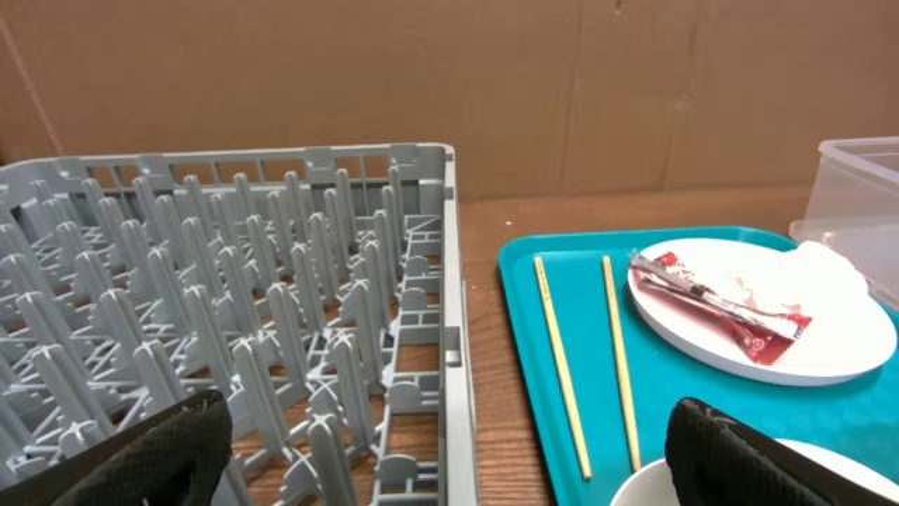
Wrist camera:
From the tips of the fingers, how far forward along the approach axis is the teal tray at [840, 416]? 14.5 cm
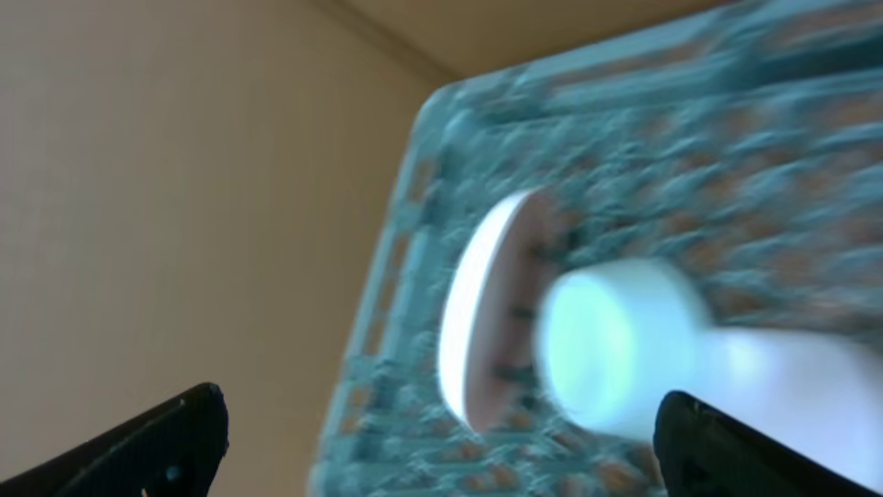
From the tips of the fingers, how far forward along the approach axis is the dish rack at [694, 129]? 28.8 cm
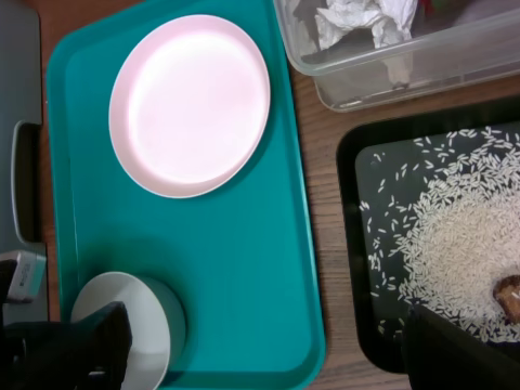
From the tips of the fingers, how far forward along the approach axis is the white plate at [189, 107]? 30.1 cm
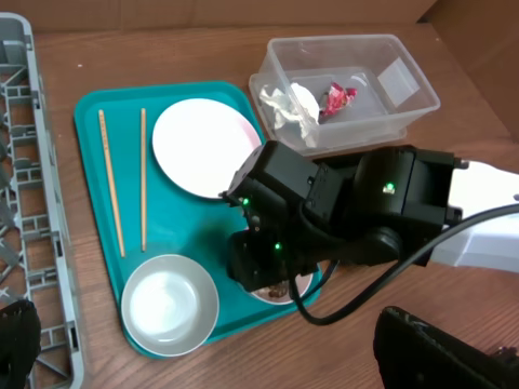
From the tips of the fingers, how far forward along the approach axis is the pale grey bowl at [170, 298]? 28.9 cm
